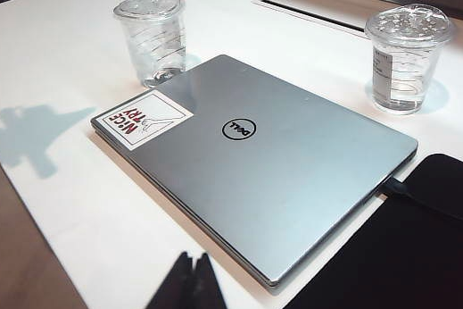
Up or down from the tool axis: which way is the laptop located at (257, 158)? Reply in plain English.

It's down.

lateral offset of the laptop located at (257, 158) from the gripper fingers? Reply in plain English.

It's 2.8 cm to the right.

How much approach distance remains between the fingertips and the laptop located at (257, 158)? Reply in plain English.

Looks like 28.1 cm.

